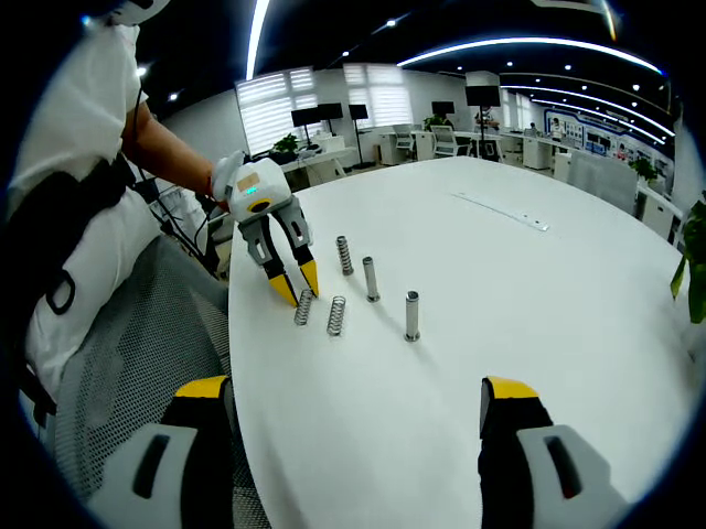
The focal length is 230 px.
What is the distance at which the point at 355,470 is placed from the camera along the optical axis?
0.132 metres

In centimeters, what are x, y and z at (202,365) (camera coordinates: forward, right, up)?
(23.2, -19.9, -11.9)

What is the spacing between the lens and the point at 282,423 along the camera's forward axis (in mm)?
172

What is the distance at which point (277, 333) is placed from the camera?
27.0cm

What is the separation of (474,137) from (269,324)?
3.892 m

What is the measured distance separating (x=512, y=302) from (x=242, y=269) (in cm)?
46.0

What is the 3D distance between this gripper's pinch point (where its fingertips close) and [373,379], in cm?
8.6

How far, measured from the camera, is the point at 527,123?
4.618 metres

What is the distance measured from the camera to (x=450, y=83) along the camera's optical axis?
4.350 metres

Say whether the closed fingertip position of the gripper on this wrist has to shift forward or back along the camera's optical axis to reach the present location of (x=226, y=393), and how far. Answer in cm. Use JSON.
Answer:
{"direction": "back", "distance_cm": 4.3}

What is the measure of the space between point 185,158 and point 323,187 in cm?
59.6

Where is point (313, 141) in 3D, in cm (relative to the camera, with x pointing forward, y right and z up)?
(235.6, -51.1, 152.5)

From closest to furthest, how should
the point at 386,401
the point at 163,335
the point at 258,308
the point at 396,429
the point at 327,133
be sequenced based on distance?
the point at 396,429 → the point at 386,401 → the point at 163,335 → the point at 258,308 → the point at 327,133

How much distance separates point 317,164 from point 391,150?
7.343 feet

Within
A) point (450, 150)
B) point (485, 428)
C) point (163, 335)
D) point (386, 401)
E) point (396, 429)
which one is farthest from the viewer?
point (450, 150)

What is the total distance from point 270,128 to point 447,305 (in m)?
4.818

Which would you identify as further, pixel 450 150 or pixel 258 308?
pixel 450 150

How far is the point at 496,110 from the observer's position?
13.909 ft

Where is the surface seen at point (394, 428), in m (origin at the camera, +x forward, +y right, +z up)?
(0.159, 0.030, -0.128)

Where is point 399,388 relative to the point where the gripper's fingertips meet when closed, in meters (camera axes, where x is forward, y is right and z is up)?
(0.064, 0.034, -0.043)

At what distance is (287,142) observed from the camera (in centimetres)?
274.8

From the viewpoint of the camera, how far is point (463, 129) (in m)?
5.017

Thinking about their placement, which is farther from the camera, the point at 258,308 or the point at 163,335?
the point at 258,308

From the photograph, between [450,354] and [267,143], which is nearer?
[450,354]

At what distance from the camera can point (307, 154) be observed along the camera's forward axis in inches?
82.55

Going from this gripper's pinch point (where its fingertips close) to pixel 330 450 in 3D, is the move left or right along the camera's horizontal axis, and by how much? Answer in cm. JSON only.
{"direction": "left", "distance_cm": 2.7}

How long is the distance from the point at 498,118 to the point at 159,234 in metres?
7.061
